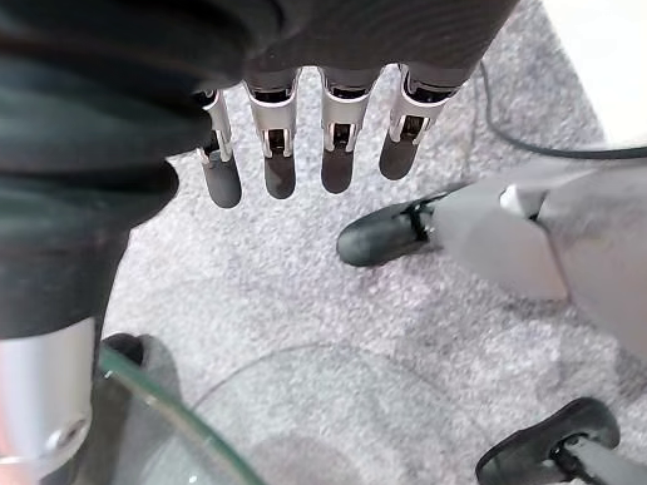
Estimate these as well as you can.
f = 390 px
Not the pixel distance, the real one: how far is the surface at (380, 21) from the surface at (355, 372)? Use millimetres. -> 562 millimetres.
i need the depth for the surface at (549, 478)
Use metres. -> 0.508 metres.
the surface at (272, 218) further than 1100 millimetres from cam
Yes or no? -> No.
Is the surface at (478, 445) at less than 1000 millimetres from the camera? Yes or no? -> Yes.
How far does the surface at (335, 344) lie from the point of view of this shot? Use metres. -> 0.578 metres.
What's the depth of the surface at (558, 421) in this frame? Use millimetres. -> 528 millimetres.
